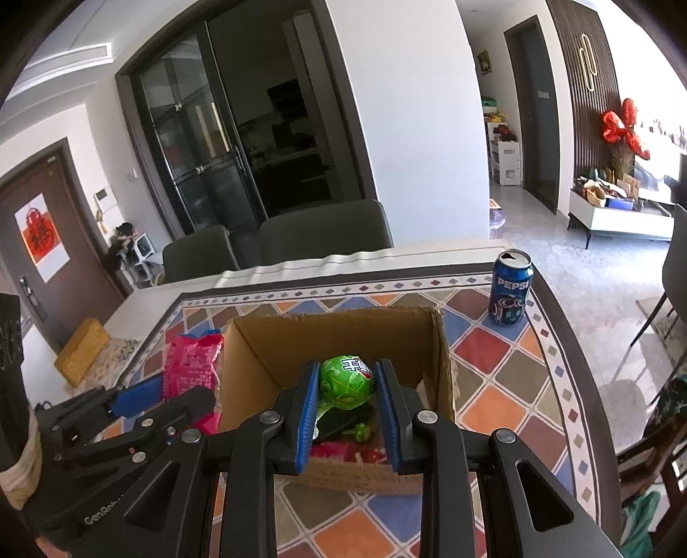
the tiled table at pixel <507, 399> range from camera (meters):
0.276
the surface at <256, 156> z-depth (meters):
3.093
farther target (the can at pixel <510, 287>, the green lollipop at pixel <345, 381>):
can
measured depth of the surface at <428, 177> (meters):
1.174
the surface at <412, 227> depth (from camera) (meters):
1.362
